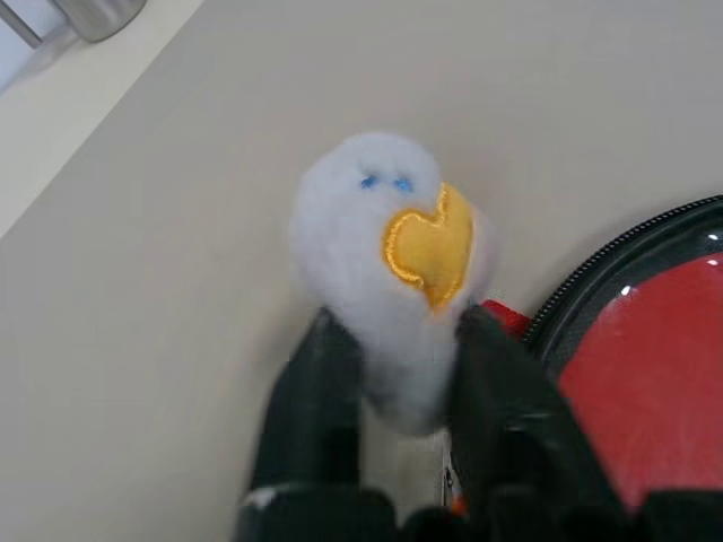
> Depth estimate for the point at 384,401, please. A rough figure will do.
Depth: 79 millimetres.
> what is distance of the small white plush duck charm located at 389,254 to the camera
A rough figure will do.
76 millimetres from the camera.
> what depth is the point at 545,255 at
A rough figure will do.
That's 146 millimetres.
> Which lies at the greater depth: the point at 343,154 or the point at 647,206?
That would be the point at 647,206.
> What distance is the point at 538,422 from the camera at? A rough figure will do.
That's 66 millimetres.
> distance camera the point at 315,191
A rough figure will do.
Around 84 millimetres.
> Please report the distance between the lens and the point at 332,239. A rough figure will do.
Approximately 77 millimetres.
